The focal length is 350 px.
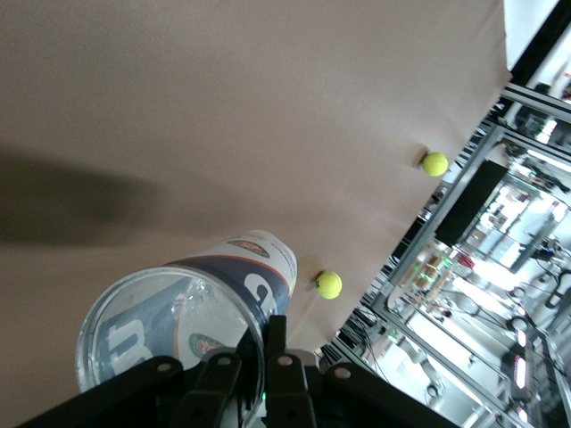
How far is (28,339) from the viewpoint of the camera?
1.115 ft

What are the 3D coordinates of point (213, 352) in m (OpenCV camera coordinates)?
(-0.028, 0.051, 0.131)

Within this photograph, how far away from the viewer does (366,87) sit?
541 millimetres

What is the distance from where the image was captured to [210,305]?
20.9 centimetres

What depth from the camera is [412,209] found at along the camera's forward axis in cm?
126.7

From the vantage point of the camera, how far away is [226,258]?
17.6 centimetres

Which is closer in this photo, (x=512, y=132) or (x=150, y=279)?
(x=150, y=279)

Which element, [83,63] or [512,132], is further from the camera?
[512,132]

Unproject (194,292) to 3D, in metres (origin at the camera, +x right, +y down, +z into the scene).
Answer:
(-0.057, 0.045, 0.209)

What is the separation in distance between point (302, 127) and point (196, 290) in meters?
0.325

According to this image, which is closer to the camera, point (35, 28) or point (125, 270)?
point (35, 28)

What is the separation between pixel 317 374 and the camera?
0.117 m

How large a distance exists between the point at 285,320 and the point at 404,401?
0.225 ft

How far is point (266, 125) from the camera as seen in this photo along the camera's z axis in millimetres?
420

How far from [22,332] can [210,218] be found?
0.726 feet

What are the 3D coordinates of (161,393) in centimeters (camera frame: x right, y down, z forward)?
(-3.9, 5.3, 10.4)

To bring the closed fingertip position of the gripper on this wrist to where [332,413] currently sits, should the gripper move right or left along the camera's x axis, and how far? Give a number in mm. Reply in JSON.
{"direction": "right", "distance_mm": 24}

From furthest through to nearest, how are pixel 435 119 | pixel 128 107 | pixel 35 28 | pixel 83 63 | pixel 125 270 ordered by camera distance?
pixel 435 119
pixel 125 270
pixel 128 107
pixel 83 63
pixel 35 28

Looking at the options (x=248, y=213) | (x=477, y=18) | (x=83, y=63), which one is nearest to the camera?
(x=83, y=63)

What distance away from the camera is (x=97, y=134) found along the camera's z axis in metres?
0.277

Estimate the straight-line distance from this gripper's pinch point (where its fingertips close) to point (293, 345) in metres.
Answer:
1.003

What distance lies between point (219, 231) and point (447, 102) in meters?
0.707

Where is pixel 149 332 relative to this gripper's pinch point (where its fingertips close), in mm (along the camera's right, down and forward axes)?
(-66, 1, 25)

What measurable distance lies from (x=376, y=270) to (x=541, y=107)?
2.629 ft

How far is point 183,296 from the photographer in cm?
20.6

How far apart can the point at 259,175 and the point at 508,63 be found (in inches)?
42.10

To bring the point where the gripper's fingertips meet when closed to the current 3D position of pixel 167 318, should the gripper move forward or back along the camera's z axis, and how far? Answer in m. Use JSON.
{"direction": "forward", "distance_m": 0.034}
